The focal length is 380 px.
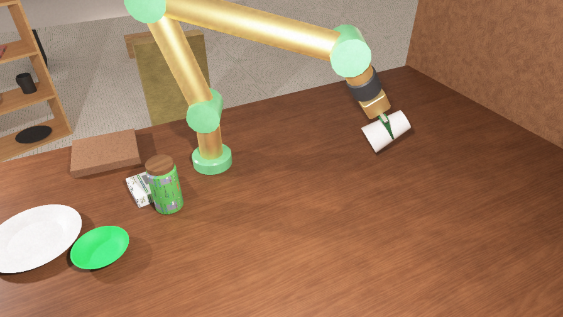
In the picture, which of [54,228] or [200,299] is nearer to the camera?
[200,299]

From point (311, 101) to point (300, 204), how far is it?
474mm

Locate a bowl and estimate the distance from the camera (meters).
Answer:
(99, 247), 0.753 meters

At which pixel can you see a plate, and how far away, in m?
(37, 236), 0.775 m

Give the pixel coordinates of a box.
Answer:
[104,153]

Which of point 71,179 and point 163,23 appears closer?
point 163,23

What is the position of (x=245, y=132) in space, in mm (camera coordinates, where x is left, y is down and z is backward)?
(101, -74, -1086)

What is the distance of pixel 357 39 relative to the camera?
678 millimetres

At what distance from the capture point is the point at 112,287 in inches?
27.01

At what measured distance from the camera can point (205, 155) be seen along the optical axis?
0.923m

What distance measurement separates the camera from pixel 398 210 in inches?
32.99

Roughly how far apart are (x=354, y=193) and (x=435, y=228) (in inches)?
7.34

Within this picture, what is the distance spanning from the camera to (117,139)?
1.020 meters

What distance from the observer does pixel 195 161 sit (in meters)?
0.926

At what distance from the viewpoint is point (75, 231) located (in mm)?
774

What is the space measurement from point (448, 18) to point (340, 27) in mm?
686

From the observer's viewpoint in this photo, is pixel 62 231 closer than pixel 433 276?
No

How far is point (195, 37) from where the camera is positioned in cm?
211.3

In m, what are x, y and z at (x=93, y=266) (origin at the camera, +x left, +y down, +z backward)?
(0.352, 0.202, -0.713)

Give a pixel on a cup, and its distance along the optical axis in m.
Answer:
[382,134], 0.894 m

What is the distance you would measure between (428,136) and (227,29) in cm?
64.9
